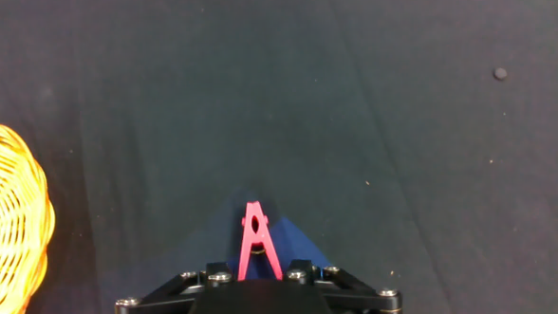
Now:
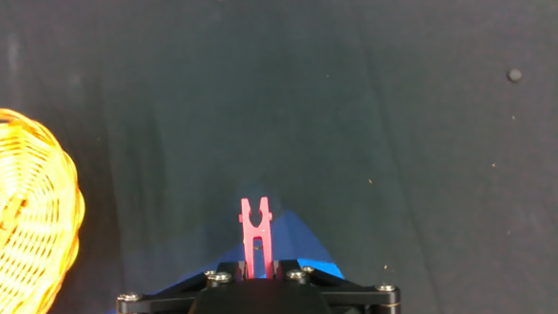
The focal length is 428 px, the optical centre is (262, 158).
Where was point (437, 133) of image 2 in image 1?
[431, 132]
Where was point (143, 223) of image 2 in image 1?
[121, 239]
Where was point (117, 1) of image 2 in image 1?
[92, 12]
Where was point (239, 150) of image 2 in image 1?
[226, 156]
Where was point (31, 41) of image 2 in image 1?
[0, 53]
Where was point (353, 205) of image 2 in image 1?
[350, 209]
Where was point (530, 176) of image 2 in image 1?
[528, 172]
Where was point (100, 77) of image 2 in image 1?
[73, 87]
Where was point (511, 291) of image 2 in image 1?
[524, 292]
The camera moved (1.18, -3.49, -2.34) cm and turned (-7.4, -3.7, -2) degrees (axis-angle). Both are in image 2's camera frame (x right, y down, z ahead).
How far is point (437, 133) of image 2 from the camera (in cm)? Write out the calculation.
Match in image 1: (431, 132)
Lens distortion: small
Without the rotation = (431, 132) rotated by (7.4, 3.7, 2) degrees = (469, 81)
Disparity in y = 81 - 133 = -52 px
Pixels from centre = 81 - 158 = -77 px
Depth = (focal length * move down - pixels from centre * move ahead) / disparity = (428 * (-3.49) - (-77) * (-2.34)) / (-52) = (-1493.72 - 180.18) / (-52) = -1673.9 / (-52) = 32.2 cm
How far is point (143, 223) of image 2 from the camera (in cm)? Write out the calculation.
Match in image 1: (121, 239)
Lens distortion: small
Without the rotation = (121, 239) rotated by (7.4, 3.7, 2) degrees = (151, 178)
Disparity in y = 178 - 223 = -45 px
Pixels from centre = 178 - 158 = 20 px
Depth = (focal length * move down - pixels from centre * move ahead) / disparity = (428 * (-3.49) - 20 * (-2.34)) / (-45) = (-1493.72 - (-46.8)) / (-45) = -1446.92 / (-45) = 32.2 cm
